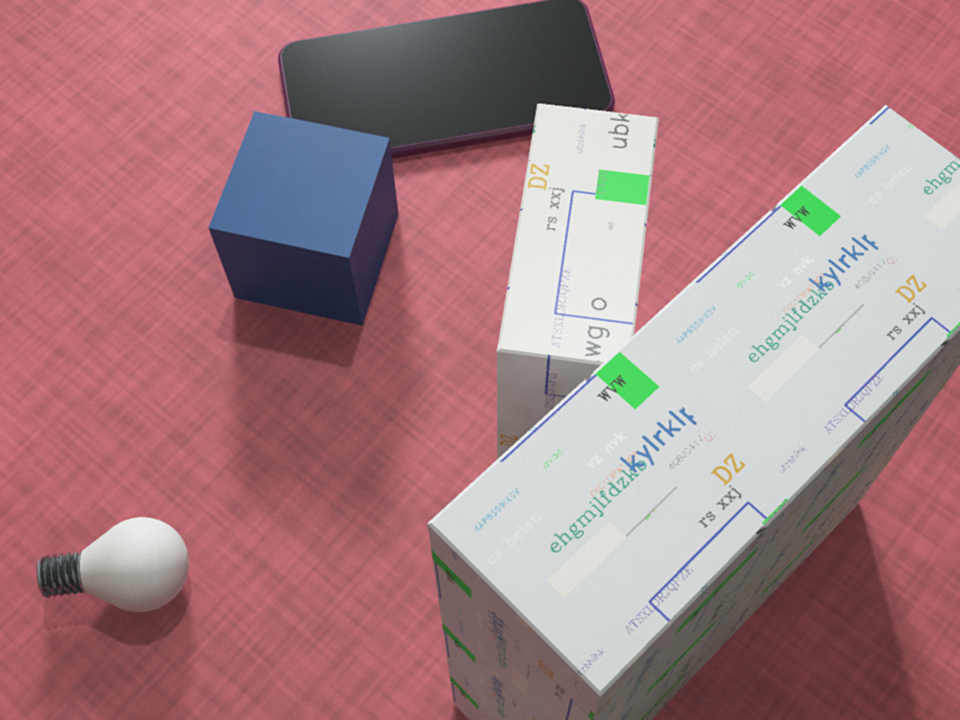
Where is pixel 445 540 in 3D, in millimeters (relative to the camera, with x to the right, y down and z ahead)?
(-8, 44, 319)

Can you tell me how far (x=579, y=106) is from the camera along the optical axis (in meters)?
0.628

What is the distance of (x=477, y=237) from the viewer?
1.989ft

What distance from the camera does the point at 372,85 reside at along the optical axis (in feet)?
2.082

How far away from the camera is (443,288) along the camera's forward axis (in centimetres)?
59.5

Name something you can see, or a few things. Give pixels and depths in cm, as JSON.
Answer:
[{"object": "block", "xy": [306, 217], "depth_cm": 54.2}, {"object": "box", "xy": [572, 259], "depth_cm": 40.0}]

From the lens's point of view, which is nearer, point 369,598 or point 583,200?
point 583,200

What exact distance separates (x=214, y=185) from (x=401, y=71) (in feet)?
0.346

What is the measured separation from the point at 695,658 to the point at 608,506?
15.6 cm

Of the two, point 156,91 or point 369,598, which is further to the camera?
point 156,91

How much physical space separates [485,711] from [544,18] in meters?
0.348

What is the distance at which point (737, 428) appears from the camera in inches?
12.99

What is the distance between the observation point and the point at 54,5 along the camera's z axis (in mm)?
669

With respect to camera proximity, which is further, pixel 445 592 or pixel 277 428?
pixel 277 428

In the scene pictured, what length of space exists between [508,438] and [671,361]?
11.8cm

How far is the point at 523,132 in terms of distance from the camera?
0.626 metres

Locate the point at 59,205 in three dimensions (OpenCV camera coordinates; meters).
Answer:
(-0.196, -0.072, 0.617)

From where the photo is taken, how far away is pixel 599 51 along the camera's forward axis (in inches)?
25.30
